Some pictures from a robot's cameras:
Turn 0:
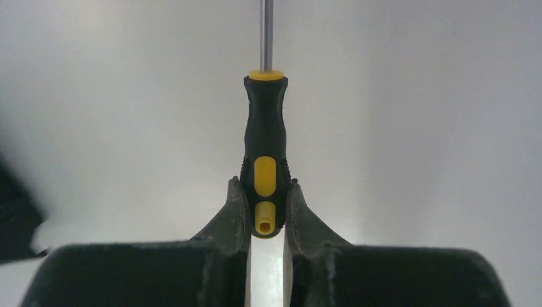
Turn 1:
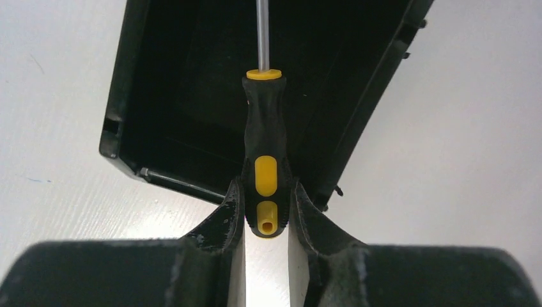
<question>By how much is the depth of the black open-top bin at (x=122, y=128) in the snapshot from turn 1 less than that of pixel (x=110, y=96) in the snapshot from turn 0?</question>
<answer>7.6 cm</answer>
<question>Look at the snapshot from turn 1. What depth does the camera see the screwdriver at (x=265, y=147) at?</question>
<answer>roughly 11.9 cm</answer>
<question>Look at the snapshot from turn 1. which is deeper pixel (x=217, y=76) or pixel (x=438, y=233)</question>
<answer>pixel (x=438, y=233)</answer>
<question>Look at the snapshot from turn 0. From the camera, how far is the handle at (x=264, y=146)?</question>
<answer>roughly 11.9 cm</answer>
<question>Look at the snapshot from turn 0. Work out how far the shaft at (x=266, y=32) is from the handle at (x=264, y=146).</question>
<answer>roughly 5.0 cm</answer>
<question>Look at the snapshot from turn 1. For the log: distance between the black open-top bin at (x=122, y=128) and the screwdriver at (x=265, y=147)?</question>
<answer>roughly 8.7 cm</answer>
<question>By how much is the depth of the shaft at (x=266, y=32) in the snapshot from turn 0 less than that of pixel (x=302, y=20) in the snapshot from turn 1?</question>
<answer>5.9 cm</answer>
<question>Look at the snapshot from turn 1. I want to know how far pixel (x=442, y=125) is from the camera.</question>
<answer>roughly 20.9 cm</answer>
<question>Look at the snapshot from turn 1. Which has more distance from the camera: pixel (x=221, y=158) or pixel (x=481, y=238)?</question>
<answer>pixel (x=481, y=238)</answer>
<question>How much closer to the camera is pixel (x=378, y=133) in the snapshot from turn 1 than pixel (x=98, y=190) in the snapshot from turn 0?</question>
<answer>5.9 cm</answer>
